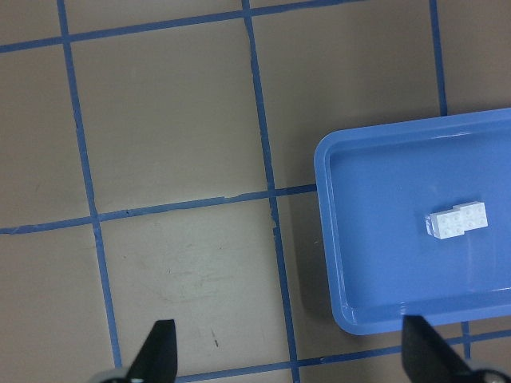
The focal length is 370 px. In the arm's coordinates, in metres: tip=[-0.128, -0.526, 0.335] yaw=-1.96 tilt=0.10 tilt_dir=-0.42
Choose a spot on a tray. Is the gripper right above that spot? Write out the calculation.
Tray: pixel (326, 239)
Where the gripper would land: (268, 232)
Error right in the image ≈ 0.072 m
Error up in the image ≈ -0.007 m
Image right, in the arm's axes = (cos(yaw), sin(yaw)) = (cos(-1.96), sin(-1.96)) = (-0.379, -0.925)
Image up, in the arm's axes = (-sin(yaw), cos(yaw)) = (0.925, -0.379)
Move = error right * image right + error up * image up = 0.072 * (-0.379, -0.925) + (-0.007) * (0.925, -0.379) = (-0.034, -0.064) m
New position = tip + move = (-0.128, -0.526) + (-0.034, -0.064) = (-0.162, -0.590) m
Length of the move = sqrt((-0.034)^2 + (-0.064)^2) = 0.072 m
Lined up (within 0.02 m)? 0.072 >= 0.02, so no
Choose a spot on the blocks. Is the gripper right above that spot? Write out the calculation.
Blocks: pixel (457, 221)
Where the gripper would land: (268, 232)
Error right in the image ≈ 0.243 m
Error up in the image ≈ 0.013 m
Image right, in the arm's axes = (cos(yaw), sin(yaw)) = (cos(-1.96), sin(-1.96)) = (-0.379, -0.925)
Image up, in the arm's axes = (-sin(yaw), cos(yaw)) = (0.925, -0.379)
Move = error right * image right + error up * image up = 0.243 * (-0.379, -0.925) + 0.013 * (0.925, -0.379) = (-0.080, -0.230) m
New position = tip + move = (-0.128, -0.526) + (-0.080, -0.230) = (-0.208, -0.756) m
Length of the move = sqrt((-0.080)^2 + (-0.230)^2) = 0.244 m
Lined up (within 0.02 m)? 0.244 >= 0.02, so no
